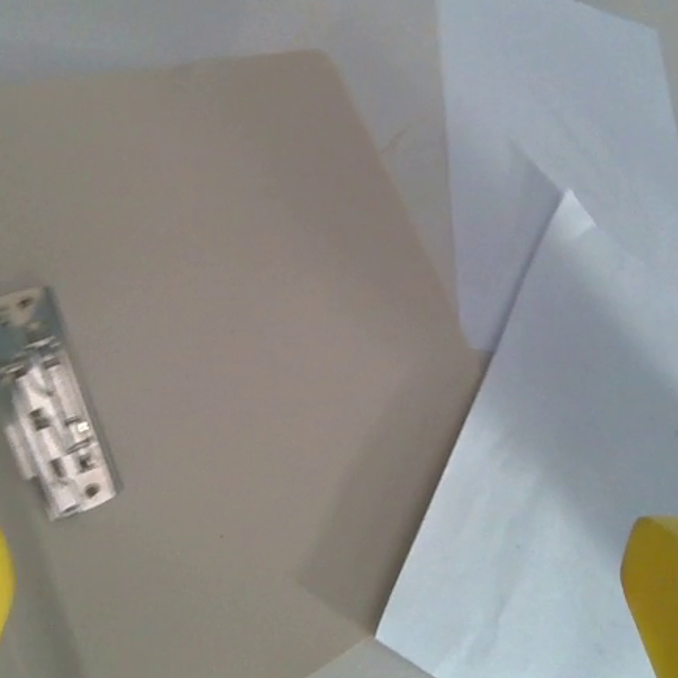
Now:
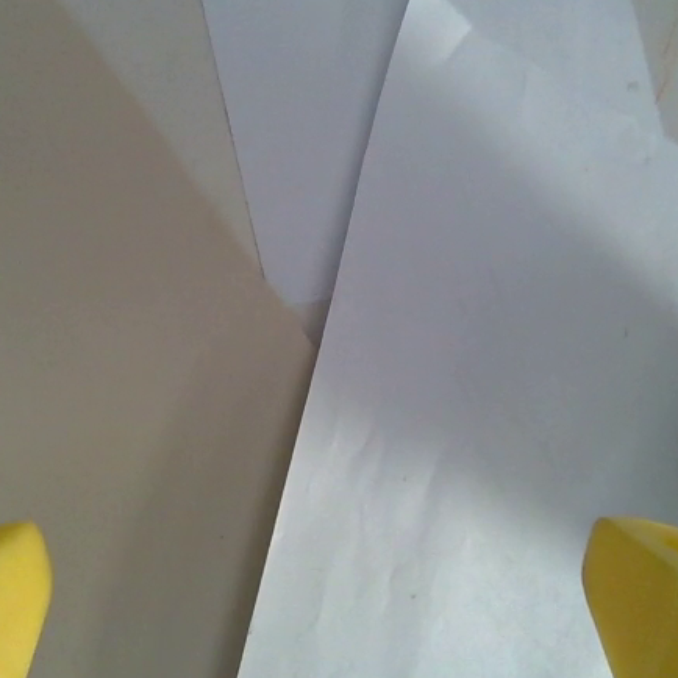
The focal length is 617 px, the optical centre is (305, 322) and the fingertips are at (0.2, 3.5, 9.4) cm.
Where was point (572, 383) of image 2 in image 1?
[636, 454]
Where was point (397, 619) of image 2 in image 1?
[505, 557]
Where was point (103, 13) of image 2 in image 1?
[399, 171]
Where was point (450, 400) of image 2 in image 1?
[554, 438]
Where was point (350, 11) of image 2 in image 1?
[526, 200]
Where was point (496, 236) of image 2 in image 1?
[596, 349]
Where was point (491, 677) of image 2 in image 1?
[560, 628]
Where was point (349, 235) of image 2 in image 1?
[509, 323]
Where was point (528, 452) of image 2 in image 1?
[602, 489]
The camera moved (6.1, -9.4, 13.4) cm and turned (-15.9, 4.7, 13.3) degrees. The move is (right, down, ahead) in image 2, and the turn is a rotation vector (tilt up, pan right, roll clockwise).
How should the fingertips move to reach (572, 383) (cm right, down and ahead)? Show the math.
Match in image 1: (636, 454)
Lens distortion: small
With the camera's turn undone = (636, 454) rotated by (15.9, -4.7, -13.3) degrees = (573, 210)
Parallax in y = 210 - 383 = -173 px
Pixels from centre = 210 - 322 = -112 px
Depth = (focal length * move down - pixels from centre * move ahead) / parallax = (617 * (-9.4) - (-112) * 13.4) / (-173) = (-5799.8 - (-1500.8)) / (-173) = -4299 / (-173) = 24.8 cm
Right of the camera = (x - centre x) * depth / focal length = (572 - 305) * 24.8 / 617 = 10.7 cm
Down from the camera = (y - centre y) * depth / focal length = (383 - 322) * 24.8 / 617 = 2.5 cm
Offset = (right, down, depth) - fingertips = (10.7, 2.5, 24.8) - (0.2, 3.5, 9.4) = (10.5, -1.0, 15.4) cm
Would closing now pinch that exact spot? no
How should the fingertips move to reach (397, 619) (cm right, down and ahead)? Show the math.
Match in image 1: (505, 557)
Lens distortion: small
With the camera's turn undone = (505, 557) rotated by (15.9, -4.7, -13.3) degrees = (467, 332)
Parallax in y = 332 - 619 = -287 px
Pixels from centre = 332 - 322 = 10 px
Depth = (focal length * move down - pixels from centre * move ahead) / parallax = (617 * (-9.4) - 10 * 13.4) / (-287) = (-5799.8 - 134) / (-287) = -5933.8 / (-287) = 20.7 cm
Right of the camera = (x - centre x) * depth / focal length = (397 - 305) * 20.7 / 617 = 3.1 cm
Down from the camera = (y - centre y) * depth / focal length = (619 - 322) * 20.7 / 617 = 10.0 cm
Offset = (right, down, depth) - fingertips = (3.1, 10.0, 20.7) - (0.2, 3.5, 9.4) = (2.9, 6.5, 11.3) cm
Would closing now pinch that exact spot? no
